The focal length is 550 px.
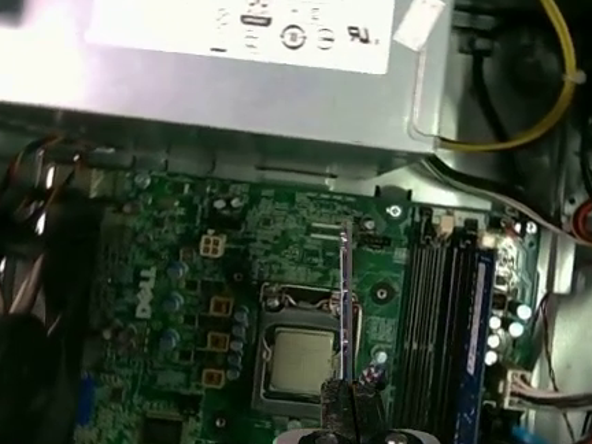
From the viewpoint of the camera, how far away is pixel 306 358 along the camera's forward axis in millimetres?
280

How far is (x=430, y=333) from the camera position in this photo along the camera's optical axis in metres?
0.280

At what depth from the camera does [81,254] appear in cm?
22.4

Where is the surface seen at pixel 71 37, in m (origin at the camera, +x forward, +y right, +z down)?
(0.141, -0.059, -0.048)

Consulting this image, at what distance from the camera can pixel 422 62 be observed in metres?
0.140

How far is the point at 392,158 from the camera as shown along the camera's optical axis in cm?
16.4

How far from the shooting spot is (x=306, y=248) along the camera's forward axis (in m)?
0.285

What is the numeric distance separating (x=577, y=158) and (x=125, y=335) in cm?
25.7

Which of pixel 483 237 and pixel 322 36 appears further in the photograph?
pixel 483 237

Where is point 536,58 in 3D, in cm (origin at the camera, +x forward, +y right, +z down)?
(29.0, 13.3, -9.1)

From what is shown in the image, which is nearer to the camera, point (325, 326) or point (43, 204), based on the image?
point (43, 204)

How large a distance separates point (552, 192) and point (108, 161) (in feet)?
0.786

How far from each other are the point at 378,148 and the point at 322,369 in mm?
166

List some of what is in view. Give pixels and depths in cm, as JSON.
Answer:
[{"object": "motherboard", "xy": [184, 252], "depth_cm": 28.0}, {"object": "CPU socket", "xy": [295, 358], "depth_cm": 28.0}]

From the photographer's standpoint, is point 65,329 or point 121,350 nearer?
point 65,329

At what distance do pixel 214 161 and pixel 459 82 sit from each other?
0.140 meters

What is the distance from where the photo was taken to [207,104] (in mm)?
142

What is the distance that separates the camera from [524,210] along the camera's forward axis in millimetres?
274
